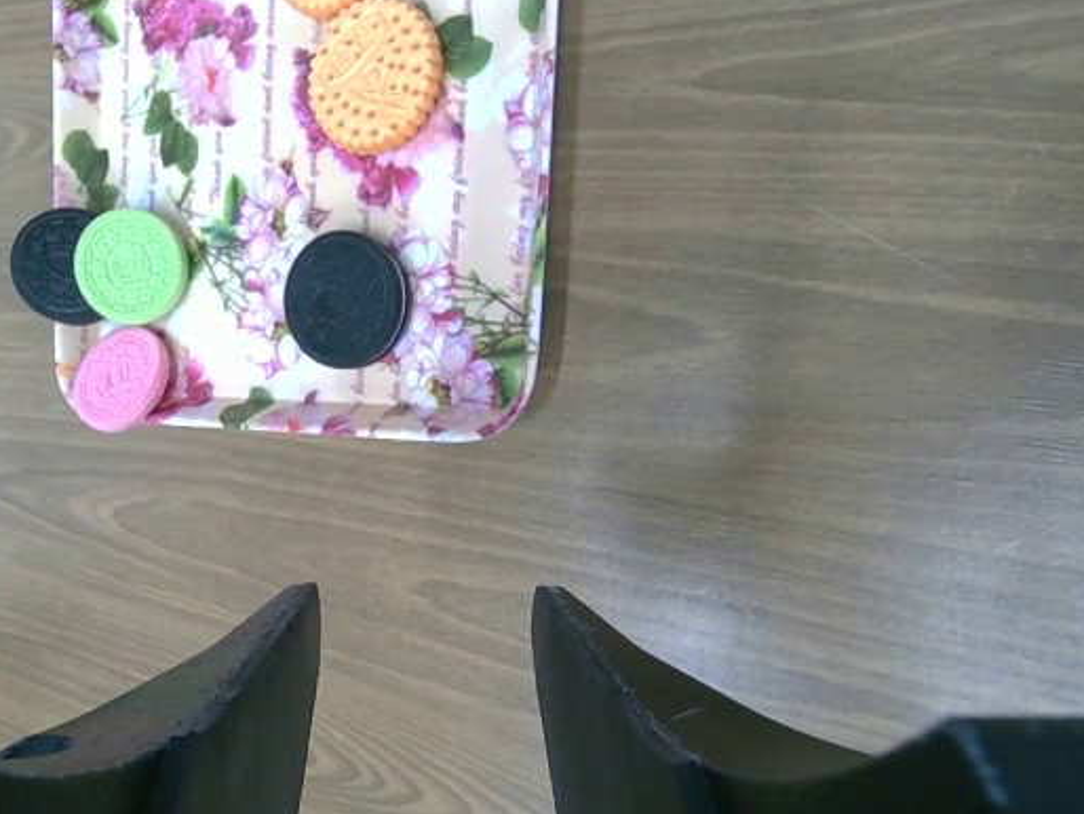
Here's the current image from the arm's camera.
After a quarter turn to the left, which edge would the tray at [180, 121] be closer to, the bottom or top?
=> bottom
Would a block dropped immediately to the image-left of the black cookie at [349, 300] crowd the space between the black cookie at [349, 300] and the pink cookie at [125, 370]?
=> yes
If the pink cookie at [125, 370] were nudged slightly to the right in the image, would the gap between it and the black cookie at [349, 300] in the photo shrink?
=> yes
